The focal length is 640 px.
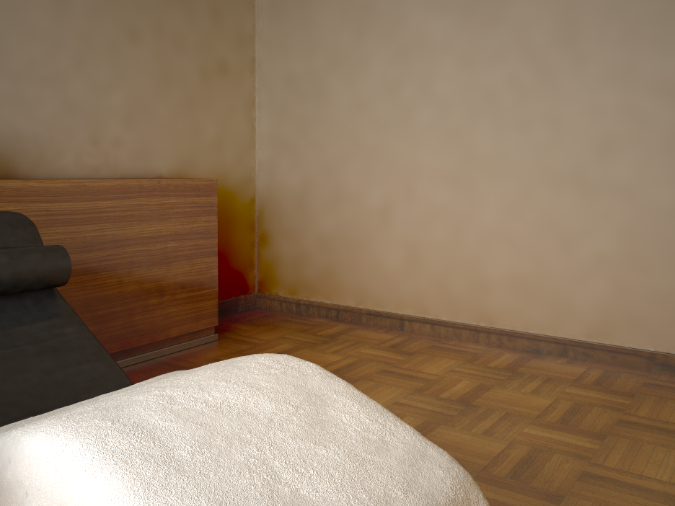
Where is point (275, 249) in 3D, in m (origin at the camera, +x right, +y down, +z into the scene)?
(-0.42, -0.03, 4.32)

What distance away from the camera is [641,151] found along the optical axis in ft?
9.70

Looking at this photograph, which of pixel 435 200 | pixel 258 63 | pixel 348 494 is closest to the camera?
pixel 348 494

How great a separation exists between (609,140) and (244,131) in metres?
2.30

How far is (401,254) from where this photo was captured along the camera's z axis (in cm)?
376

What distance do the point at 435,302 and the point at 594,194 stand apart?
106cm

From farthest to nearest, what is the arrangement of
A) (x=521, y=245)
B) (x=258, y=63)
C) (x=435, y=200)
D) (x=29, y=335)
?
(x=258, y=63) → (x=435, y=200) → (x=521, y=245) → (x=29, y=335)

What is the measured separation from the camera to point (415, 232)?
369cm

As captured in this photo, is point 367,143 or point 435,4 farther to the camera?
point 367,143

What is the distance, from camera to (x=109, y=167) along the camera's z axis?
11.2 feet

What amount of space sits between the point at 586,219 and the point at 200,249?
1.98 m

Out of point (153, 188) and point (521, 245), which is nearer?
point (153, 188)

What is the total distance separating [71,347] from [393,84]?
2.47 m

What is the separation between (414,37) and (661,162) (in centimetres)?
148

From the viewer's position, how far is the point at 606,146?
3042 mm

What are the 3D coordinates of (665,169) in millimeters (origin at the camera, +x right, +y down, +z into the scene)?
(1509, -383, 2911)

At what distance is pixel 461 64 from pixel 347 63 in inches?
29.8

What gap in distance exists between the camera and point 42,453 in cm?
104

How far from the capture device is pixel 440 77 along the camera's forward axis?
349 centimetres

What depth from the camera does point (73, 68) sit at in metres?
3.18

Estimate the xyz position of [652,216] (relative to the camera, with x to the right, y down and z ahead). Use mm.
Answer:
(1466, -171, 2965)

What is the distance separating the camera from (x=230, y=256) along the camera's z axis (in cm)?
422

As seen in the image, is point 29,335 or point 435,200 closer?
point 29,335
